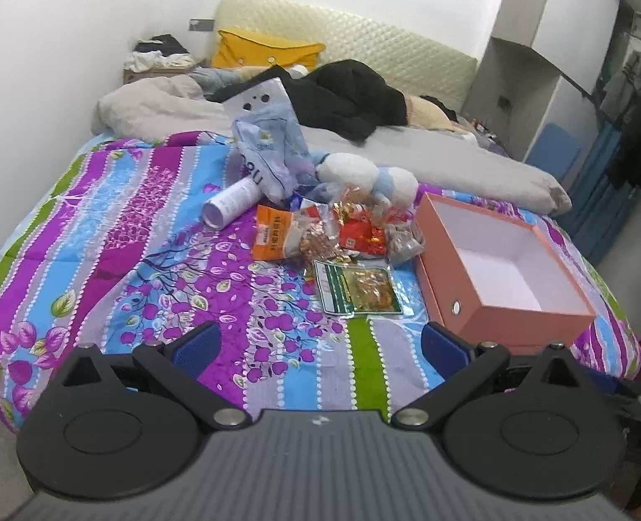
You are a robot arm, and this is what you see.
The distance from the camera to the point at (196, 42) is 1.61 m.
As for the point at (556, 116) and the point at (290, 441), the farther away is the point at (556, 116).
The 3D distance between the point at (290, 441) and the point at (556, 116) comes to 2.50 m.
